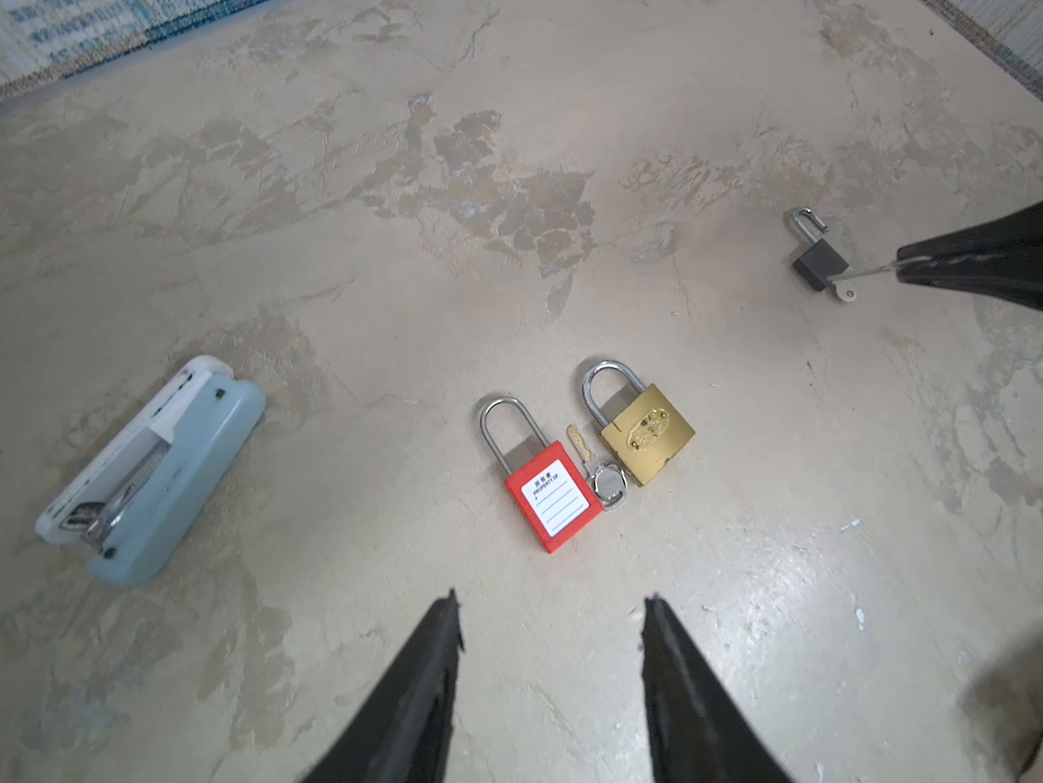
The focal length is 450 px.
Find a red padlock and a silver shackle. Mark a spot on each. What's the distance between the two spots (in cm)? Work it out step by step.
Red padlock: at (551, 492), depth ≈ 25.0 cm
Silver shackle: at (609, 364), depth ≈ 29.4 cm
Difference in the image plane ≈ 7.7 cm
Depth difference = 29.4 − 25.0 = 4.4 cm
Straight-line distance = √(difference in the image plane² + depth difference²) = √(7.7² + 4.4²) = 8.9 cm
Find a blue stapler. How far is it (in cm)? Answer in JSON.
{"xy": [129, 506], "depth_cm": 21.7}
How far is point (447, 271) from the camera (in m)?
0.31
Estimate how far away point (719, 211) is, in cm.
35.3
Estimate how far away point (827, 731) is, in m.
0.25
